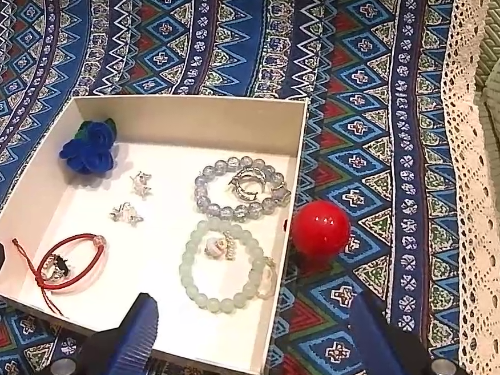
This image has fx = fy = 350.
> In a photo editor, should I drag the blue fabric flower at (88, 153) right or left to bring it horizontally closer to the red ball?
Right
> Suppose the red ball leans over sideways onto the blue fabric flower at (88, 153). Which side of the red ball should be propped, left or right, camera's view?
Left
